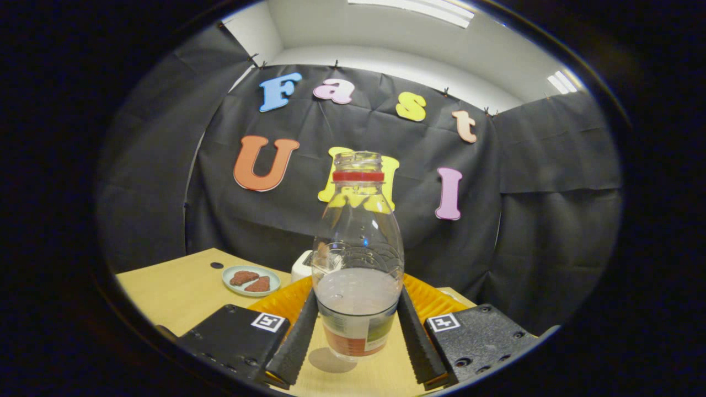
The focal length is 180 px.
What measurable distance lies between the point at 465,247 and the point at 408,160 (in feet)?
2.00

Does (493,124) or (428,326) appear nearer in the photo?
(428,326)

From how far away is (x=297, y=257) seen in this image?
28.46 inches

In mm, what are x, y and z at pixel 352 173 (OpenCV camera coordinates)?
(-3, -19, 98)

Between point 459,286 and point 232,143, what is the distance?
154.1 cm

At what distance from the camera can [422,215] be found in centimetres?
80.7

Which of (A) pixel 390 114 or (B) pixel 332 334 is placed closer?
(B) pixel 332 334

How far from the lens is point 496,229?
863 mm

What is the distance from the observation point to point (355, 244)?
0.315 ft

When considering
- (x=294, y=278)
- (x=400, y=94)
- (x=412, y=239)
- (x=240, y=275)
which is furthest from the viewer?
(x=400, y=94)

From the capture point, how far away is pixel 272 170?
75.5cm

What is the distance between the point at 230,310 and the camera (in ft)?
0.20

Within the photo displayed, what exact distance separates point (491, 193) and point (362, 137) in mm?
840

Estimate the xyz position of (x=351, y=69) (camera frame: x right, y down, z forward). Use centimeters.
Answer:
(-4.8, -105.8, 88.8)

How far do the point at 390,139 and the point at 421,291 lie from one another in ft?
2.89

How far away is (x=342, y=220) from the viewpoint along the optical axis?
10.0 cm

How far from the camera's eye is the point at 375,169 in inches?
3.98

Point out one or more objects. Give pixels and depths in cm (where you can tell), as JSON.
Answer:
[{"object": "orange ridged mat", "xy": [436, 300], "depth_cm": 9.2}, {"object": "clear cup", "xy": [330, 254]}, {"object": "small dark disc", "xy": [217, 265], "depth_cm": 51.0}, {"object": "table", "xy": [182, 289]}, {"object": "pale green plate", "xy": [251, 280], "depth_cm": 47.5}, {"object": "bottle", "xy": [357, 259], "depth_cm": 9.5}]
